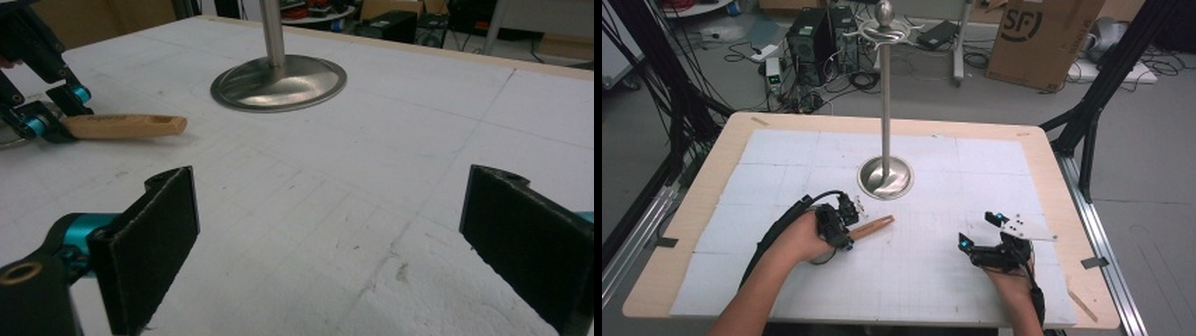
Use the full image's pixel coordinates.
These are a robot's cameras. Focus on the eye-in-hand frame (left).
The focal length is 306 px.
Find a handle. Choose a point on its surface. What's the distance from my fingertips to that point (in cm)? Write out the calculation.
Where the fingertips would meet: pixel (321, 185), depth ≈ 11.2 cm
Handle: pixel (121, 126), depth ≈ 24.7 cm
Ahead = object depth - fingertip depth = 24.7 - 11.2 = 13.5 cm
Right of the fingertips ≈ -15.2 cm
Down from the fingertips ≈ -4.0 cm
Distance = √(ahead² + right² + down²) = √(13.5² + (-15.2)² + (-4.0)²) = 20.7 cm
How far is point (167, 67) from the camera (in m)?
0.40
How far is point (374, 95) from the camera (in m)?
0.29
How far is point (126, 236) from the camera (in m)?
0.06
